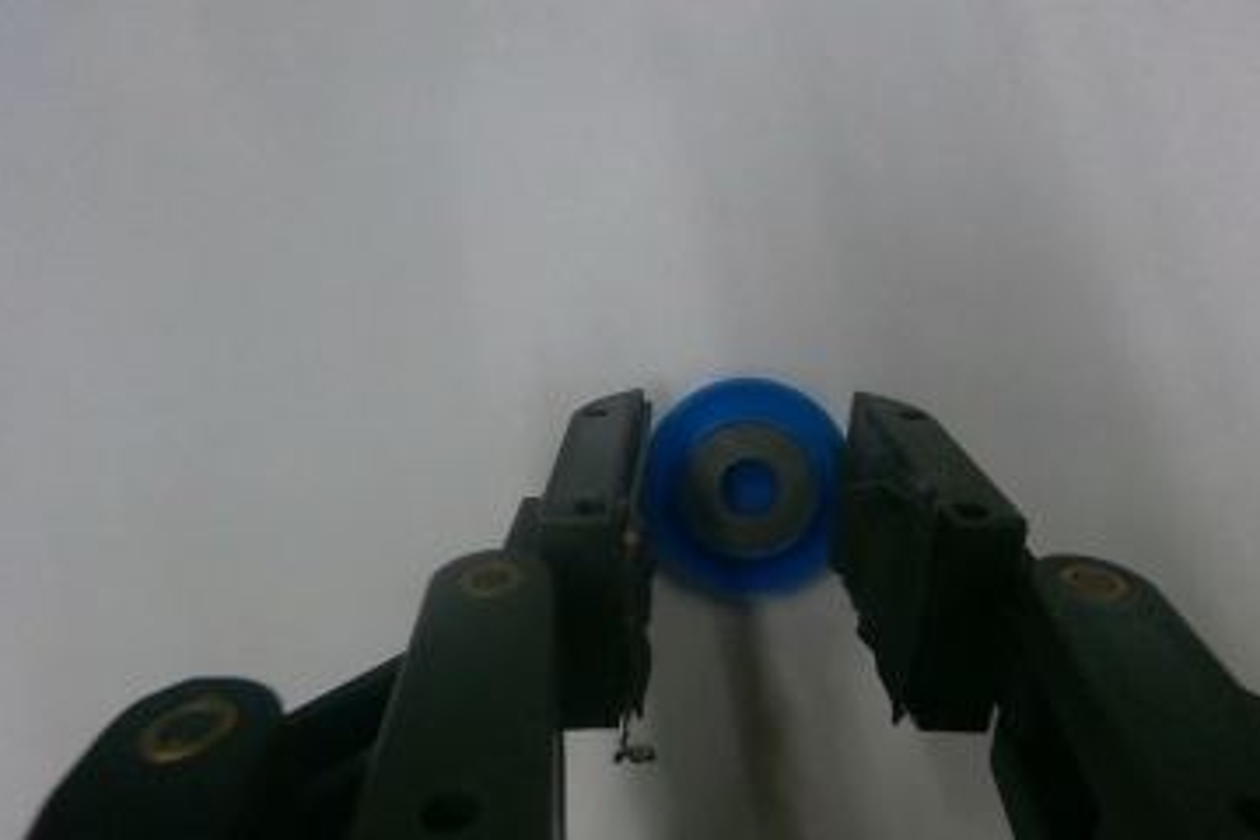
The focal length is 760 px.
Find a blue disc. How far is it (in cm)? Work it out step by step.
Position in the image: (747, 442)
Opposite edges: (727, 593), (752, 378)
Apparent size = sqrt((752 - 727)^2 + (593 - 378)^2) = 216 px
Physical size: about 2.5 cm
Depth = focal length * physical size / apparent size = 760 * 2.5 / 216 = 8.8 cm
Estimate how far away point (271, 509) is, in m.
0.113
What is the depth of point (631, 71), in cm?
12.5
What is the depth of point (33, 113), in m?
0.126
